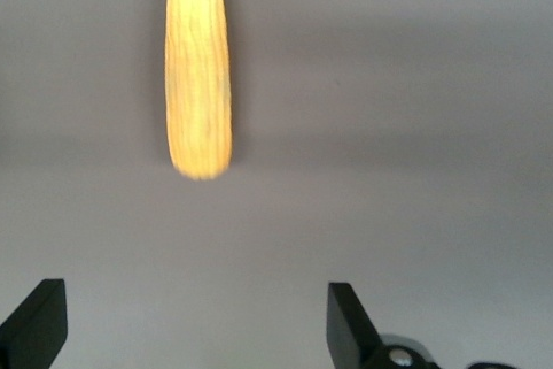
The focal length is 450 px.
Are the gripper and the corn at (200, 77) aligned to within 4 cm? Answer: no
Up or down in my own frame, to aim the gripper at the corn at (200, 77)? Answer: up
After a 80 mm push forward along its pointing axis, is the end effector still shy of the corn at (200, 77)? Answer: yes
